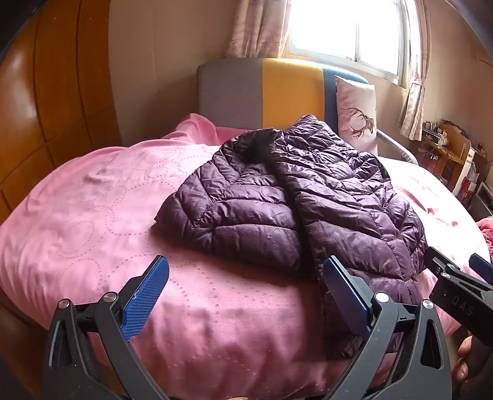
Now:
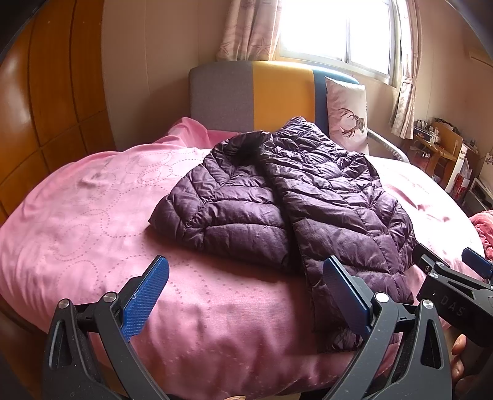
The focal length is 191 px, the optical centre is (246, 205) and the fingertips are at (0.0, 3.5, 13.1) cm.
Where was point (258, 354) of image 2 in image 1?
[266, 360]
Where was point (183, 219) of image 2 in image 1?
[191, 218]
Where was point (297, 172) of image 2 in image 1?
[309, 172]
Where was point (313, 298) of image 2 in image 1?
[325, 305]
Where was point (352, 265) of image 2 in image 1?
[366, 270]
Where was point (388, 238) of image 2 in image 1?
[401, 243]
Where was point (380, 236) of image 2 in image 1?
[394, 241]
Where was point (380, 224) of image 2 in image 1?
[393, 228]
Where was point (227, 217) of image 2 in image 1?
[237, 217]
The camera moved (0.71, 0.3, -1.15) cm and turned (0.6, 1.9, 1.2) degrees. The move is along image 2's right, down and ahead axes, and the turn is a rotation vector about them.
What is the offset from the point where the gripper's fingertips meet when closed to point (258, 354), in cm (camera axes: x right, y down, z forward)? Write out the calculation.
Same point in image 1: (266, 360)
Lens distortion: too large to triangulate
Depth ≈ 16.4 cm
Right of the camera ≈ 1.3 cm
Down from the camera ≈ 16.5 cm
Offset = (right, down, depth) - fingertips = (1.3, 16.5, 16.4) - (0.0, 3.5, 13.1) = (1.3, 13.0, 3.3) cm
Is that point where the fingertips would close? no
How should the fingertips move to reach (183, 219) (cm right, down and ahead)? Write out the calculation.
Same point in image 1: (191, 218)
Lens distortion: small
Without the rotation = (191, 218) rotated by (-0.6, -1.9, -1.2) degrees = (184, 221)
Disparity in y = 221 - 219 = 2 px, too small to triangulate
Depth ≈ 30.0 cm
Right of the camera ≈ -10.4 cm
Down from the camera ≈ 2.2 cm
Offset = (right, down, depth) - fingertips = (-10.4, 2.2, 30.0) - (0.0, 3.5, 13.1) = (-10.4, -1.3, 16.9) cm
Is that point where the fingertips would close? no
